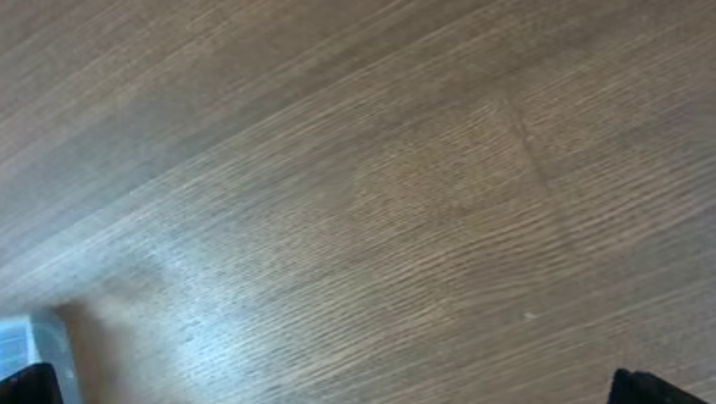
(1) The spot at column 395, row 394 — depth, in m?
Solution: 0.314 meters
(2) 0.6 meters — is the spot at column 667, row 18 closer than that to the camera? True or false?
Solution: true
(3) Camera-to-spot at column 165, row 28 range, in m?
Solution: 0.358 meters
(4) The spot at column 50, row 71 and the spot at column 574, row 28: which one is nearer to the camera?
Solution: the spot at column 574, row 28
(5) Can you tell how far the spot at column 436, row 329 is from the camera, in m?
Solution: 0.309 meters
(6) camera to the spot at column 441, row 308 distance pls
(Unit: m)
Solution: 0.309 meters
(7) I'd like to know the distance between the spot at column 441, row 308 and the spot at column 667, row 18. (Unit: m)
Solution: 0.188 meters
